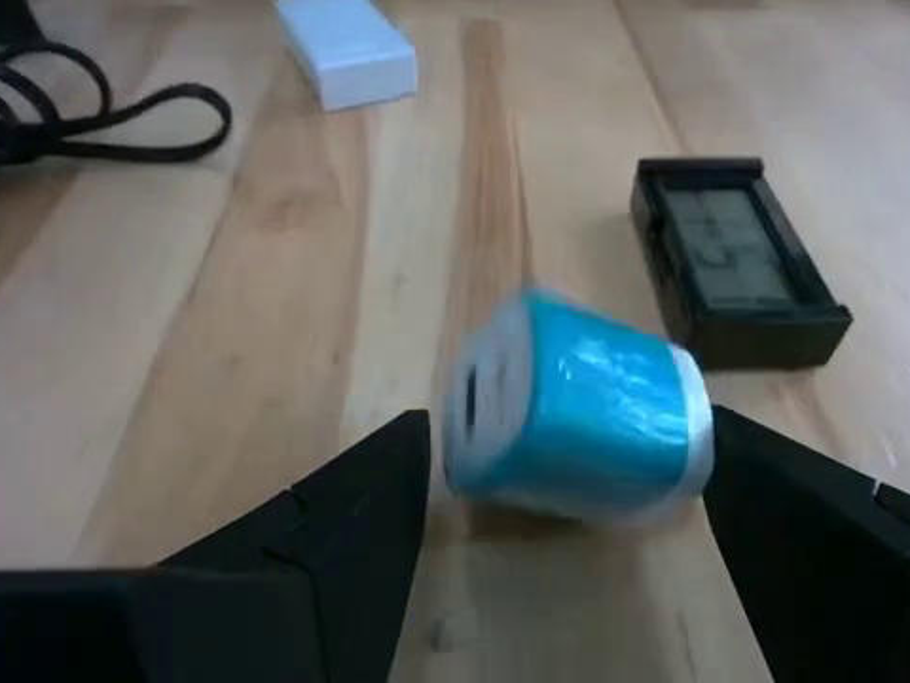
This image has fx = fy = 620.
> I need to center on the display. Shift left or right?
The lateral correction needed for the display is to the right.
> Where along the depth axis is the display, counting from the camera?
The estimated depth of the display from the camera is 14.4 cm.
